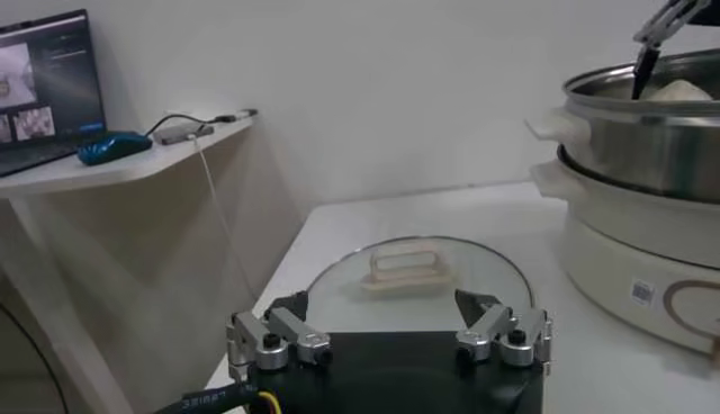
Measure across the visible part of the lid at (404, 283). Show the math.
Real span ≈ 28.0 cm
Edge pixels: (312, 285), (527, 281)
Apparent span = √((527 - 312)² + (285 - 281)²) = 215 px
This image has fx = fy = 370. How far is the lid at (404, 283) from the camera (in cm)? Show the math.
Distance = focal length · real span / apparent span = 370 · 28.0 / 215 = 48.2 cm
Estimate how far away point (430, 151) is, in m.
0.729
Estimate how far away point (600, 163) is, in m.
0.330
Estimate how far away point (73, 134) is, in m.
0.775
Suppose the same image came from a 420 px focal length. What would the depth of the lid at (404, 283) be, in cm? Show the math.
Distance = focal length · real span / apparent span = 420 · 28.0 / 215 = 54.7 cm
